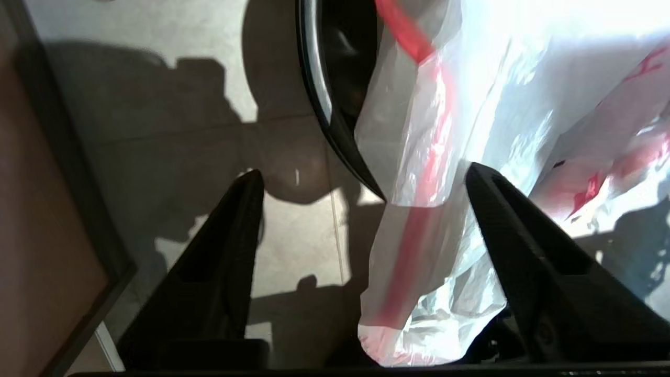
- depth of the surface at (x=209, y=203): 49.0 cm
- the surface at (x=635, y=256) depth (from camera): 60.0 cm
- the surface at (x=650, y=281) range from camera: 61.6 cm
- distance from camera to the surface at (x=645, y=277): 61.3 cm
